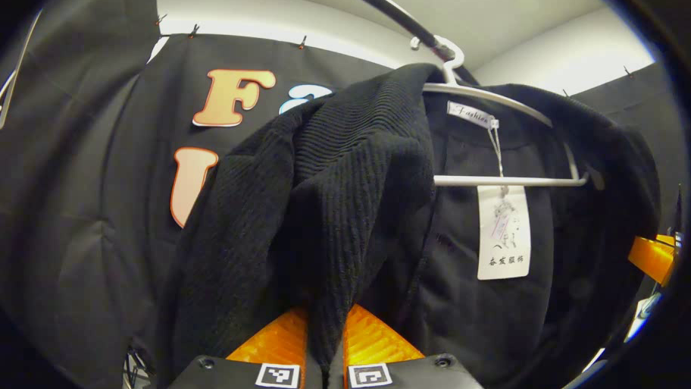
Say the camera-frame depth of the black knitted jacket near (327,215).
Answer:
It's about 12.3 cm away.
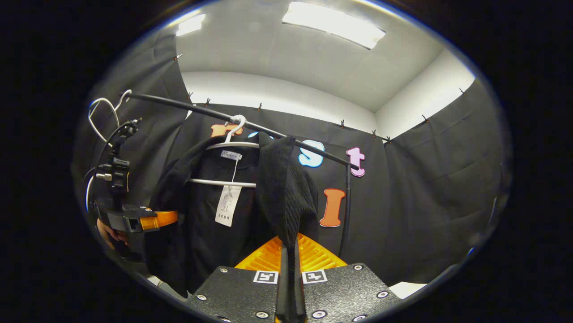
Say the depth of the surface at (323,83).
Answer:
It's about 218.9 cm away.
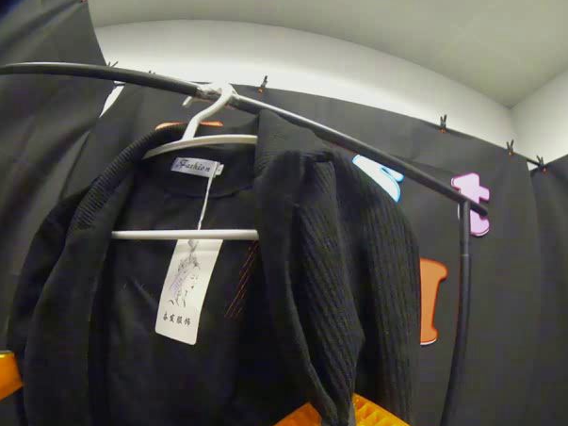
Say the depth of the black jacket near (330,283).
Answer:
It's about 13.1 cm away.
